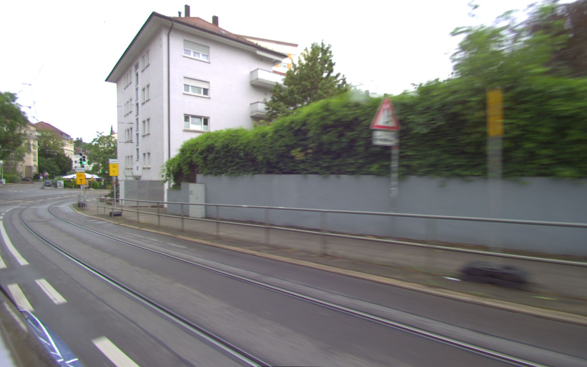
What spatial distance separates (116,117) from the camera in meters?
36.7

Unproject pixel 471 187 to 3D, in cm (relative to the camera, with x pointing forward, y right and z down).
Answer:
(636, 380, 11)

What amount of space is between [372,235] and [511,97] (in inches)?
161

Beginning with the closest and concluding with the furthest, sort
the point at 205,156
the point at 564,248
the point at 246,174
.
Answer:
1. the point at 564,248
2. the point at 246,174
3. the point at 205,156

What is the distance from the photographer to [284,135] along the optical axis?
31.8 ft

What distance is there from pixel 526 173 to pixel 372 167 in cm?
313

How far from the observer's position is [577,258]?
5.30 meters

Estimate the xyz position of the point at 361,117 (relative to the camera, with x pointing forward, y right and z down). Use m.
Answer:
(8.03, 1.90, -1.67)

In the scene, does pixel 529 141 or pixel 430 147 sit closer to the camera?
pixel 529 141

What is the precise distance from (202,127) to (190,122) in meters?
3.09

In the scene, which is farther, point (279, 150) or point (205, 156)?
point (205, 156)

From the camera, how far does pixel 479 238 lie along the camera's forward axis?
6234 mm

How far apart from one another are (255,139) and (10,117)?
5032 centimetres

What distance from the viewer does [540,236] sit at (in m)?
5.62

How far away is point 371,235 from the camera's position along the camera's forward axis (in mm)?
7860

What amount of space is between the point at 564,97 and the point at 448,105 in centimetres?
189

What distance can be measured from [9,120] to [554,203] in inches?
2385

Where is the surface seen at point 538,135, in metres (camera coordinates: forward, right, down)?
(5.57, 4.55, -0.83)

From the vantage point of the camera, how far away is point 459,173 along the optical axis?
6504 millimetres

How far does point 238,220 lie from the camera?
1150 cm

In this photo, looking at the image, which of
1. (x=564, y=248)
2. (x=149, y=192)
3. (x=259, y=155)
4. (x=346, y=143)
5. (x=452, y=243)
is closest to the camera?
(x=564, y=248)

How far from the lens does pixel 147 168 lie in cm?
2663
